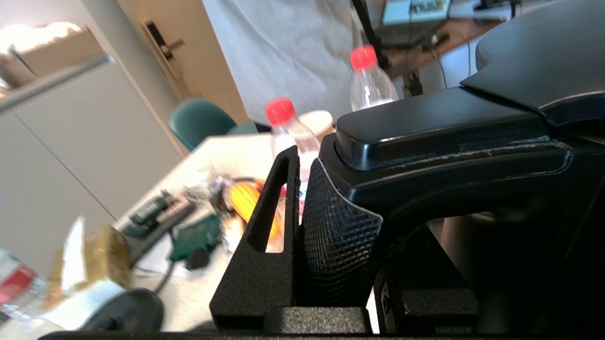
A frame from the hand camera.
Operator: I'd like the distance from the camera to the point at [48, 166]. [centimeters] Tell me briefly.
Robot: The point at [48, 166] lies at roughly 146.2 centimeters from the camera.
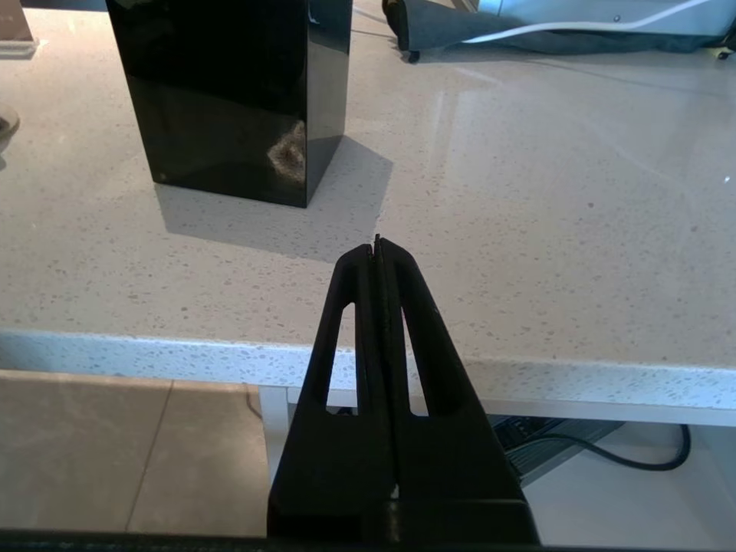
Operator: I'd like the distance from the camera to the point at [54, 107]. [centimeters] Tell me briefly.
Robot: The point at [54, 107] lies at roughly 45.2 centimeters from the camera.
